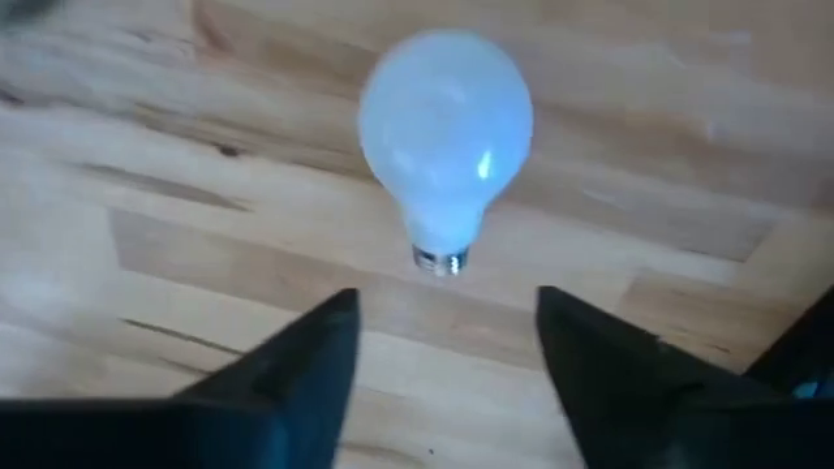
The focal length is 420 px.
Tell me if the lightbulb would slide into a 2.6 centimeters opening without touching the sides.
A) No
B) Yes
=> A
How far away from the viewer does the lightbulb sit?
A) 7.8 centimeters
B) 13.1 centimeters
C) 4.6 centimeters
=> B
